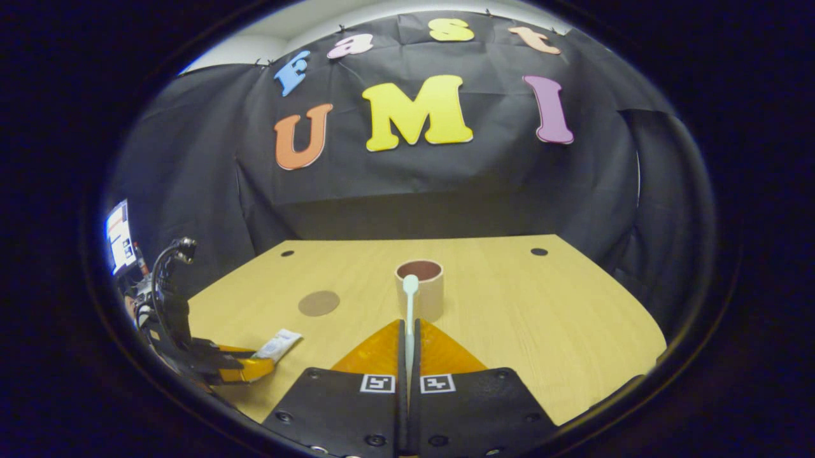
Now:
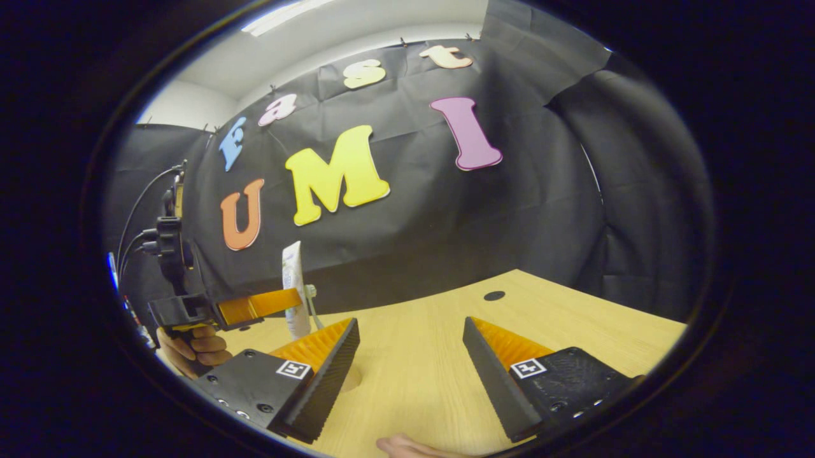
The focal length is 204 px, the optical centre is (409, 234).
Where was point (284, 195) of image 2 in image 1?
[357, 121]
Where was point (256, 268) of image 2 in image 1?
[311, 189]
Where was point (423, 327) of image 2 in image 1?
[484, 263]
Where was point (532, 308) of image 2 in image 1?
[568, 268]
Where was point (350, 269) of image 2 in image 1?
[418, 201]
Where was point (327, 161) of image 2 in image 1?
[412, 98]
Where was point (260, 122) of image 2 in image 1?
[328, 55]
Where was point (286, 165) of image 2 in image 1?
[363, 94]
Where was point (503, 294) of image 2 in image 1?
[546, 252]
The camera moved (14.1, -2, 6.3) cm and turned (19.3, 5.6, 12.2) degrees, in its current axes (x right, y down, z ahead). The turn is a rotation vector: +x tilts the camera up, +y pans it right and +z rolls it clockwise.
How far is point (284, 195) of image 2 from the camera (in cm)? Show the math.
Match in image 1: (357, 121)
Lens distortion: too large to triangulate
Estimated depth ≈ 63.3 cm
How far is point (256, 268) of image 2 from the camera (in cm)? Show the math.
Match in image 1: (311, 189)
Lens distortion: too large to triangulate
Estimated depth ≈ 61.2 cm
